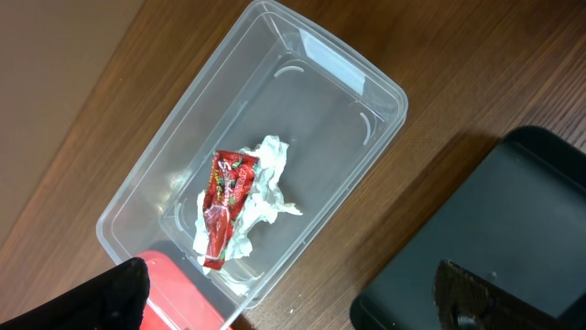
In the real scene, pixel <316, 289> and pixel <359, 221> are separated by 9.9cm, point to point.
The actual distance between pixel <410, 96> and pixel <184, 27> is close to 32.9cm.
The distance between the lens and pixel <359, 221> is 35.3cm.
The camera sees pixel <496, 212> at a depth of 31.4cm.
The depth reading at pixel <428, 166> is 33.6cm.
